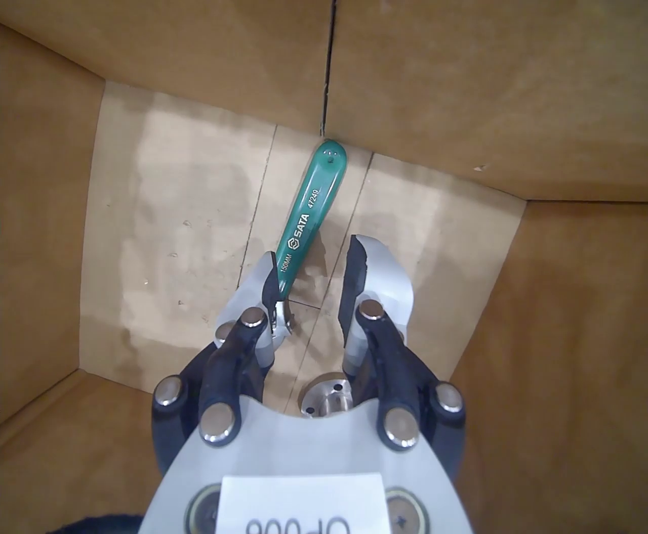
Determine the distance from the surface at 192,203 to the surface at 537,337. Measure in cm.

21.8 cm

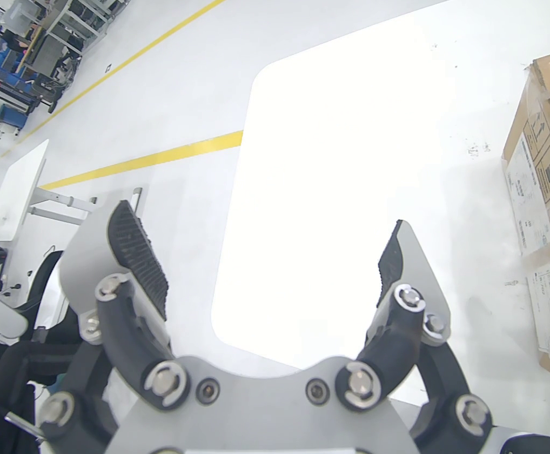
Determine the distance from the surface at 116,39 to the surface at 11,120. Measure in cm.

315.0 cm

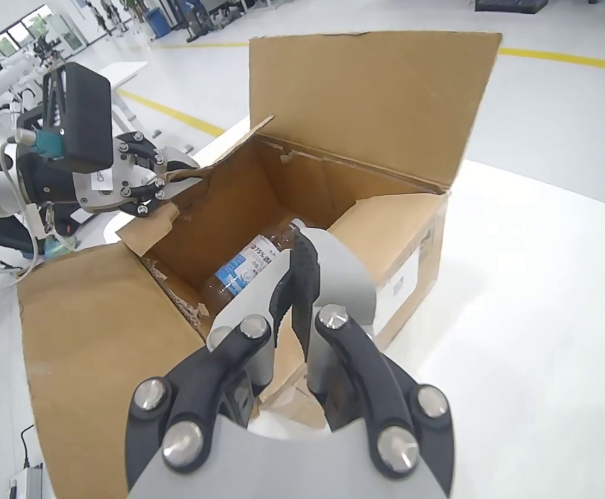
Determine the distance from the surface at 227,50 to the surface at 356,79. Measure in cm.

410.3 cm

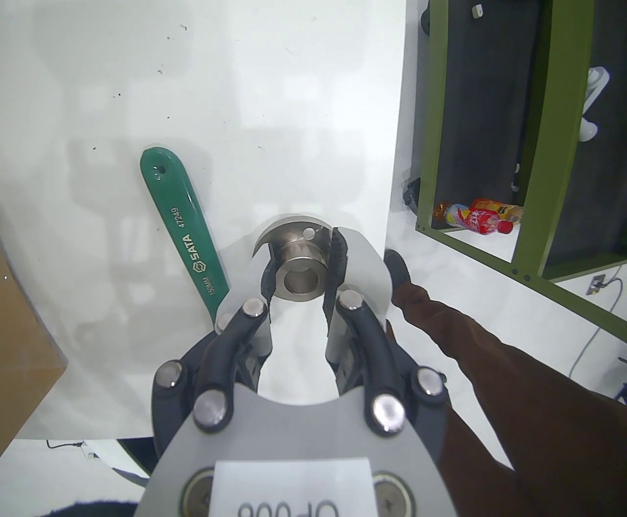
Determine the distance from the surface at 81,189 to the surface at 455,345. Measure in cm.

72.9 cm

